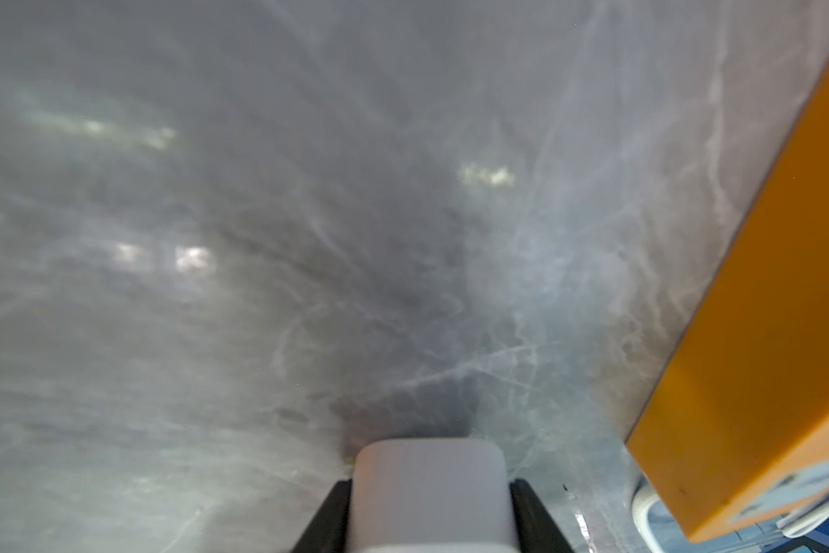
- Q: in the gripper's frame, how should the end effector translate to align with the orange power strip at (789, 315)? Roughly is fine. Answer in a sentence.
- The planar move that aligns the end effector with the orange power strip is 68 mm to the right and 54 mm up.
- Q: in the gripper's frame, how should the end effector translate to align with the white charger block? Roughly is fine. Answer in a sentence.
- The planar move that aligns the end effector with the white charger block is 1 mm to the left and 15 mm up.
